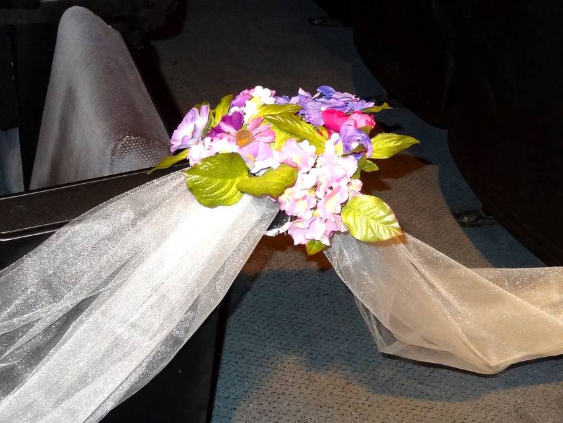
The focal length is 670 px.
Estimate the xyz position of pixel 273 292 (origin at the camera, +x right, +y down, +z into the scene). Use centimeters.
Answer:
(-2, 20, 166)

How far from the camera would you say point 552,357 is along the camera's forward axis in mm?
1541

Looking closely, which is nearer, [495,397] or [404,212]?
[495,397]

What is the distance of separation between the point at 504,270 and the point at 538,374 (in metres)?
0.48

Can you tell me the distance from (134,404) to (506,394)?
2.85 ft

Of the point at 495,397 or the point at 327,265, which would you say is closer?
the point at 495,397

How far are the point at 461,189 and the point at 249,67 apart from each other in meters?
0.95

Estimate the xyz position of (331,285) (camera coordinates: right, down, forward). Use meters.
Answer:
(0.13, 0.19, 1.69)

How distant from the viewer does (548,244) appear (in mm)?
1553

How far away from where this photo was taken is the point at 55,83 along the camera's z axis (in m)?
1.20

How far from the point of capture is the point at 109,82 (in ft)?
3.34

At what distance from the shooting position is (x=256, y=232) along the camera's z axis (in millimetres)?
841

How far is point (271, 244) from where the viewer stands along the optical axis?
1757 mm

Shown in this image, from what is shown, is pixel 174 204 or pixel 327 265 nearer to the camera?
pixel 174 204

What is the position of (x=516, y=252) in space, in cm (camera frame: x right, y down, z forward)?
(65, 11, 183)

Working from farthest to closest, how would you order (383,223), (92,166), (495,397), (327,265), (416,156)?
(416,156)
(327,265)
(495,397)
(92,166)
(383,223)

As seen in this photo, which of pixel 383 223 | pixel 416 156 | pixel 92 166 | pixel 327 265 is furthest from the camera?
pixel 416 156

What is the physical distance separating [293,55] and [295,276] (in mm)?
1209

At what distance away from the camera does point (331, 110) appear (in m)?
0.81

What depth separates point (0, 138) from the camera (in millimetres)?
1727

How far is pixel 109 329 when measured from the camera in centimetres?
83

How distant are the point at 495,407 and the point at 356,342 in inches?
13.0

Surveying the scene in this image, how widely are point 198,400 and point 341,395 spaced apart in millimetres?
440
